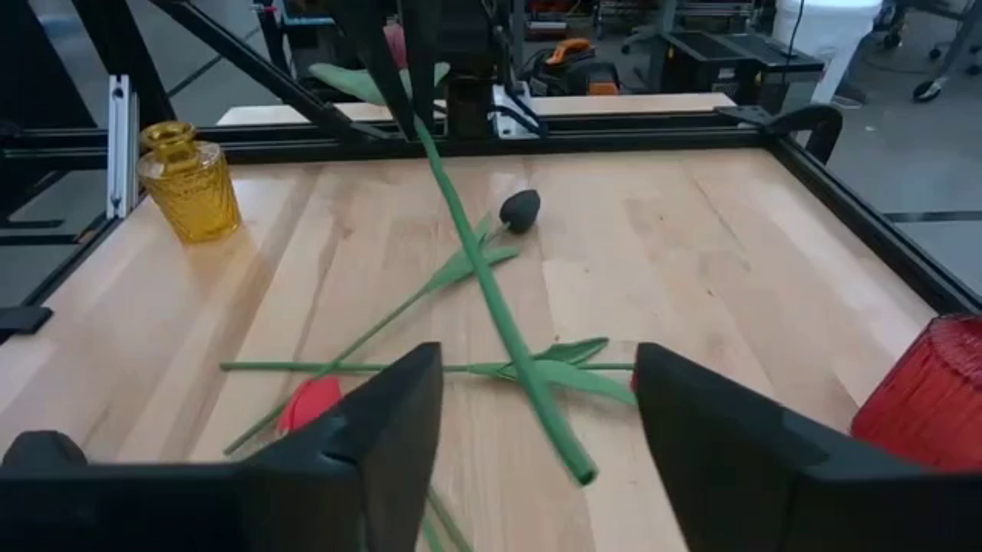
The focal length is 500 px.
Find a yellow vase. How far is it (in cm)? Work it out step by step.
Position in the image: (181, 169)
Edges: (169, 122), (201, 240)
Size in the image = sqrt((201 - 169)**2 + (240 - 122)**2) = 122 px
Real size ~ 10.9 cm
Distance = focal length * real size / size in the image = 500 * 10.9 / 122 = 44.7 cm
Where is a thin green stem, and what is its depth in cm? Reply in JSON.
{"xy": [264, 422], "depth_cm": 31.5}
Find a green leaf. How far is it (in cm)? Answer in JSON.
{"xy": [560, 374], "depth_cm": 32.6}
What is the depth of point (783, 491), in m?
0.060
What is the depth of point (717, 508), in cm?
7.4
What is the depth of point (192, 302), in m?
0.408
